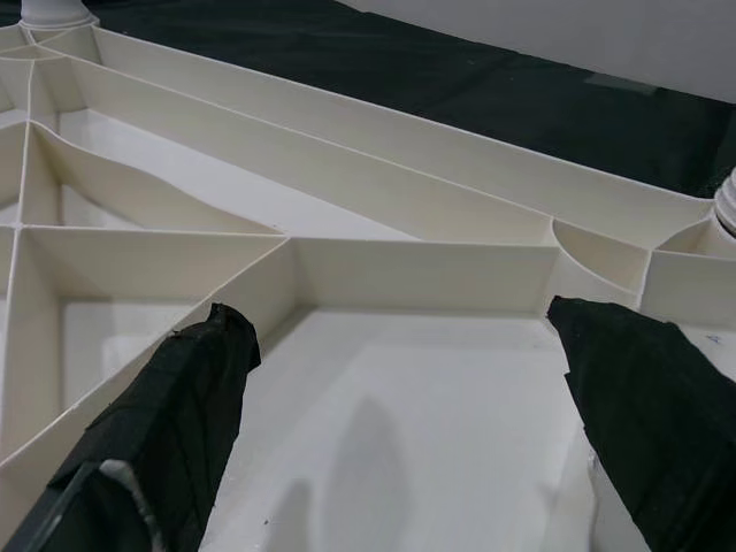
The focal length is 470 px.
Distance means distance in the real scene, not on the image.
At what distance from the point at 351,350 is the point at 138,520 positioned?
0.13m

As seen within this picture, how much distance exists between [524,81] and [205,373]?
50.3cm

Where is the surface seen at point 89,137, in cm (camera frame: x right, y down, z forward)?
(-19.8, -9.6, 32.4)

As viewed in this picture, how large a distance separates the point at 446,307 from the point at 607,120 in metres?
0.31

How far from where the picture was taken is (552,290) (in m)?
0.20

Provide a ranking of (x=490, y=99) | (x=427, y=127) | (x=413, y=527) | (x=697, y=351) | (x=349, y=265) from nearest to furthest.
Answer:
(x=697, y=351)
(x=413, y=527)
(x=349, y=265)
(x=427, y=127)
(x=490, y=99)

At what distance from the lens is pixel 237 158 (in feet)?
0.97

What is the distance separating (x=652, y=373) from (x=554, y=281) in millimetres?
127

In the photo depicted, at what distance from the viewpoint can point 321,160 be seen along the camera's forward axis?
0.26 meters

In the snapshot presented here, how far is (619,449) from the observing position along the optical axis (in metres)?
0.08

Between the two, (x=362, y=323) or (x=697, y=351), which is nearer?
(x=697, y=351)

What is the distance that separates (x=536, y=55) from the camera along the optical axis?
1.686 ft

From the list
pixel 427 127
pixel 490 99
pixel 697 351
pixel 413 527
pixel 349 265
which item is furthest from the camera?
pixel 490 99

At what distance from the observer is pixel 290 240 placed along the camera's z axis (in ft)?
0.59

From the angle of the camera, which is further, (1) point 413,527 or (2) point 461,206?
(2) point 461,206

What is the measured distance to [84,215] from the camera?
0.799 feet

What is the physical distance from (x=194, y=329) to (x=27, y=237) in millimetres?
137

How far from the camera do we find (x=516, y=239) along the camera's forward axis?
8.75 inches

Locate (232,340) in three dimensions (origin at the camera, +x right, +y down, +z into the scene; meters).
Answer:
(-0.026, 0.012, 0.087)

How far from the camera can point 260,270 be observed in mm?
175

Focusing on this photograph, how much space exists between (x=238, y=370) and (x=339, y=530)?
0.07m

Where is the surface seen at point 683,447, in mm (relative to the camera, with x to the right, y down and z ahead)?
(44, 24, 65)

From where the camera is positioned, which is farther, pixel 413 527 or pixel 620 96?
pixel 620 96
